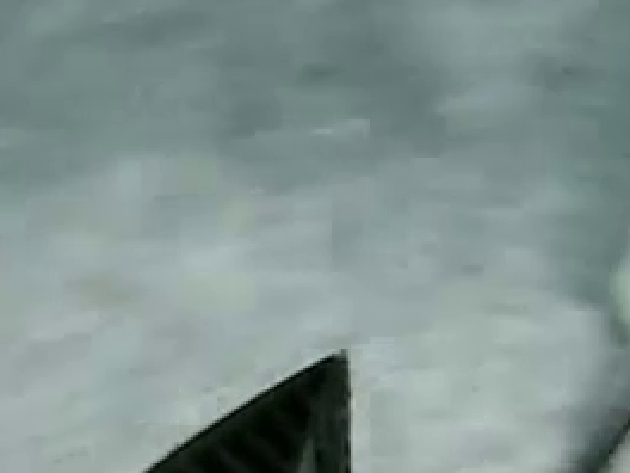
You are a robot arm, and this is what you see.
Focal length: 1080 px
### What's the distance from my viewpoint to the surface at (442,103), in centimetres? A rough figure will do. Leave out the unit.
15

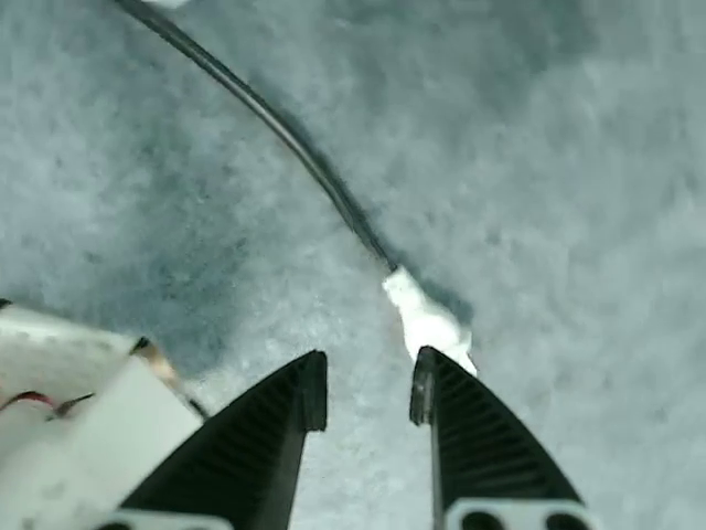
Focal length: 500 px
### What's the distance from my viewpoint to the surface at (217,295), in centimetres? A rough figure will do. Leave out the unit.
19

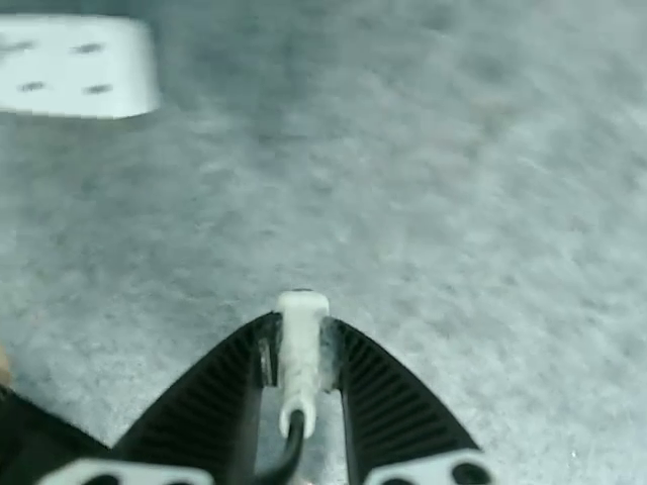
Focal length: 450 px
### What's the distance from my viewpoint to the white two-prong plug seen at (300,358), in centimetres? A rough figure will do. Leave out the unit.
12

